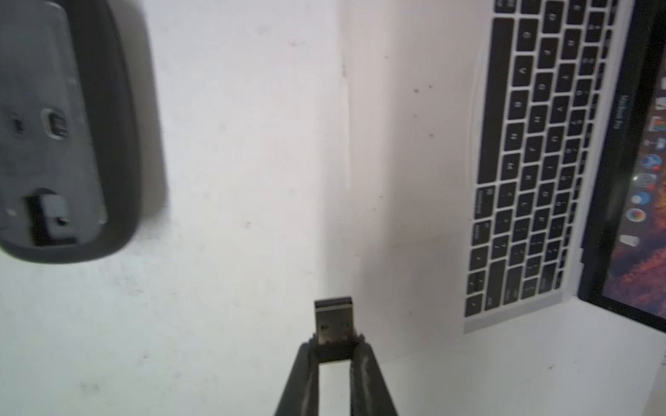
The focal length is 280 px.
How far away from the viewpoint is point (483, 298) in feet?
0.755

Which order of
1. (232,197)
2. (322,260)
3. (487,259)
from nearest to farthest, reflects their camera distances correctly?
(232,197), (322,260), (487,259)

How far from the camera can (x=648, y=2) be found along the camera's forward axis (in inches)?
7.27

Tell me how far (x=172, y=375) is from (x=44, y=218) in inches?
4.35

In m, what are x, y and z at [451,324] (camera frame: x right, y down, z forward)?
(0.093, 0.085, 0.229)

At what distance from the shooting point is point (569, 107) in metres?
0.198

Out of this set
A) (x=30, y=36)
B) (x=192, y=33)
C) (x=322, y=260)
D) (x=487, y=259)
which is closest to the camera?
(x=30, y=36)

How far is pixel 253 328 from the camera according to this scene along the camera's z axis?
0.180m

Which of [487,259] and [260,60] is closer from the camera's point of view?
[260,60]

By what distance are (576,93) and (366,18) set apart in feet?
0.523

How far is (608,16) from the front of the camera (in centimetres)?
18.4

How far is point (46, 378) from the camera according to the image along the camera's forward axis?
15.2 cm

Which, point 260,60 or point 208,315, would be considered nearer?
point 260,60

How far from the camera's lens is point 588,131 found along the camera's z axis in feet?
0.686

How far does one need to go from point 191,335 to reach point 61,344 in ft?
0.204

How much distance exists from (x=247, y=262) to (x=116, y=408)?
0.111 m

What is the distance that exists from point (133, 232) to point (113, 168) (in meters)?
0.030

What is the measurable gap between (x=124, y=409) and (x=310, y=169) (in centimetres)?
17.3

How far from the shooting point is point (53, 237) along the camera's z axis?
11.4cm

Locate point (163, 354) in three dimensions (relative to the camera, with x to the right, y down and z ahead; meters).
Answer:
(-0.099, 0.080, 0.168)

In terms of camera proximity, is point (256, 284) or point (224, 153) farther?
point (256, 284)

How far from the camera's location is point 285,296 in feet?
0.591

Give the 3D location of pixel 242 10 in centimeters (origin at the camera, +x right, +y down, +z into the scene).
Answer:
(-4.2, -8.6, 12.8)
